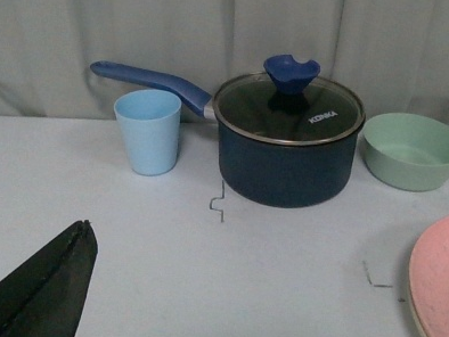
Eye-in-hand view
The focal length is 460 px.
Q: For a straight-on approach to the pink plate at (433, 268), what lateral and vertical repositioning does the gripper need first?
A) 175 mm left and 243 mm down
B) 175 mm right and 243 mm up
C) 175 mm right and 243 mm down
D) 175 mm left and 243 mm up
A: C) 175 mm right and 243 mm down
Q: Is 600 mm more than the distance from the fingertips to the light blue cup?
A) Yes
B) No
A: A) Yes
